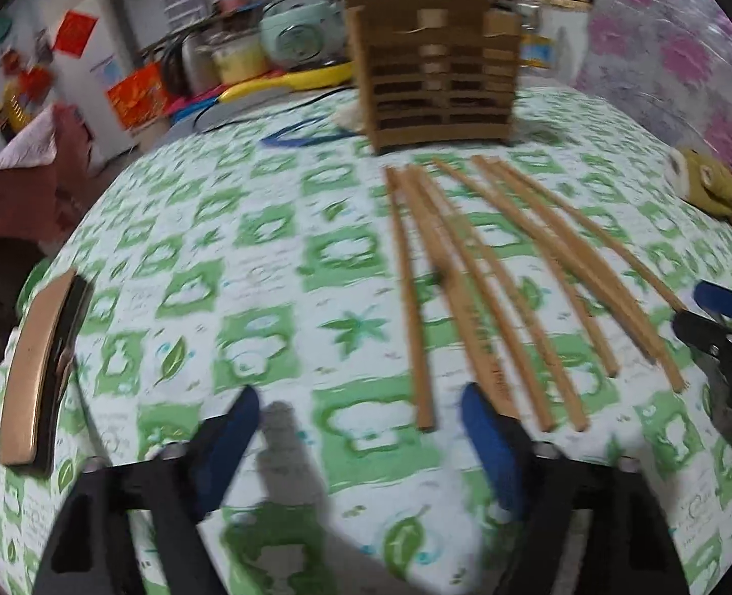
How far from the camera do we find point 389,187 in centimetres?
21.5

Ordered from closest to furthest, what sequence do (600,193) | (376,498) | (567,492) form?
1. (567,492)
2. (376,498)
3. (600,193)

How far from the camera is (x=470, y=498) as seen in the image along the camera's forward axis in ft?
0.300

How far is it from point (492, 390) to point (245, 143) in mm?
355

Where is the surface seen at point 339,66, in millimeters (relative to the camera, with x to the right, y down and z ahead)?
(-48, -440, 472)

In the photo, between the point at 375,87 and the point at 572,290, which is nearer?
the point at 572,290

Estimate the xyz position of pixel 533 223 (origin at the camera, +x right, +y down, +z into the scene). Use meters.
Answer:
(0.110, -0.049, 0.180)

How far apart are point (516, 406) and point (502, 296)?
5.9 cm

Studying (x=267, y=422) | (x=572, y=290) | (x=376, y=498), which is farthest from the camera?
(x=572, y=290)

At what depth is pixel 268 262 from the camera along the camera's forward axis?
17.9 cm

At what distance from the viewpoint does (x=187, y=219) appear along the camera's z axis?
22.6cm

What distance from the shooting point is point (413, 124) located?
244 mm

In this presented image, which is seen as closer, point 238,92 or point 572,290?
point 572,290

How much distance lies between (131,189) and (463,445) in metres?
0.458

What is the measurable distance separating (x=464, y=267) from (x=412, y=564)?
5.64 inches

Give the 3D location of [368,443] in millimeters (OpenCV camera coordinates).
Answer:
(1, 55, 110)

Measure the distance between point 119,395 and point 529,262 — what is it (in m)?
0.246

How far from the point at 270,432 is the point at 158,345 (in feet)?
0.291

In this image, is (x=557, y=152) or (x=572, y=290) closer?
(x=572, y=290)

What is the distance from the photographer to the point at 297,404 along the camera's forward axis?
12.2 centimetres

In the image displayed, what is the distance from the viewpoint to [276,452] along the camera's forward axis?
0.359ft

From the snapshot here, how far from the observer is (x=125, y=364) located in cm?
14.0

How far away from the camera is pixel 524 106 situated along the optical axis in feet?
1.133
